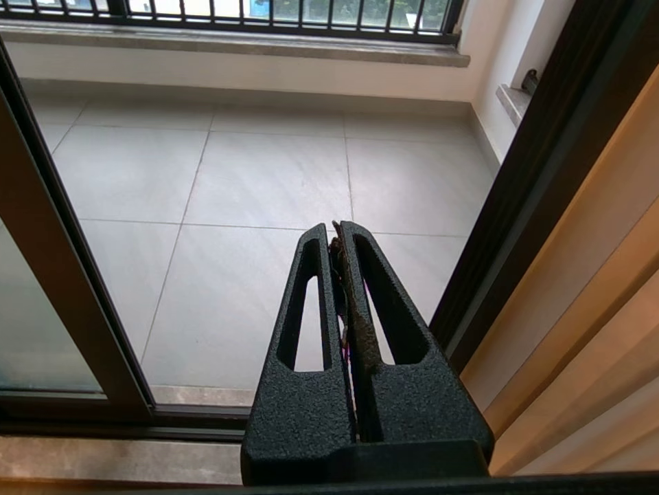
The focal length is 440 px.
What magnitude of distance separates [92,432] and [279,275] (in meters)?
0.65

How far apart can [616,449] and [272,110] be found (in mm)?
1808

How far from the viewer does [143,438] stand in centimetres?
96.6

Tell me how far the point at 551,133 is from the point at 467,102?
168.9cm

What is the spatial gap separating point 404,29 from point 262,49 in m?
0.62

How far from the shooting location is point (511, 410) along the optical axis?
65.7 centimetres

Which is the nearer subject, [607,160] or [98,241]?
[607,160]

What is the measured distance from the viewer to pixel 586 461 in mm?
529

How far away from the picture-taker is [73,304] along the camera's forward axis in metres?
0.69

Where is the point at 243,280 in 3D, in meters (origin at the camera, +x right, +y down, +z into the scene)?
(-0.266, 0.104, 1.333)

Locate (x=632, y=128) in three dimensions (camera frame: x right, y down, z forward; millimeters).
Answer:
(282, -110, 428)

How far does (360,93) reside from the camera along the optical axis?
6.602ft

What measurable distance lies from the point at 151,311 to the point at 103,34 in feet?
4.10

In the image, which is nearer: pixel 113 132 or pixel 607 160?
pixel 607 160

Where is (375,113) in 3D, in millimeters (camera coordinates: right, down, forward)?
(207, -615, 2060)

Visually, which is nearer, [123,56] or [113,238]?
[113,238]

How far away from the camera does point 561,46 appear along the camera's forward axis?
1.540 feet

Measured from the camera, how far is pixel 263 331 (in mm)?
1217

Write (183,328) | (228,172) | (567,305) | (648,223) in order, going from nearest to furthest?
1. (648,223)
2. (567,305)
3. (183,328)
4. (228,172)

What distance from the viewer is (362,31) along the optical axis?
1.91 meters

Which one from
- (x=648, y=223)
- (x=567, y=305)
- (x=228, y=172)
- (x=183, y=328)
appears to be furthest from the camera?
(x=228, y=172)

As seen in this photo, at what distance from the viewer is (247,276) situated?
4.418 feet

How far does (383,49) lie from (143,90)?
1076mm
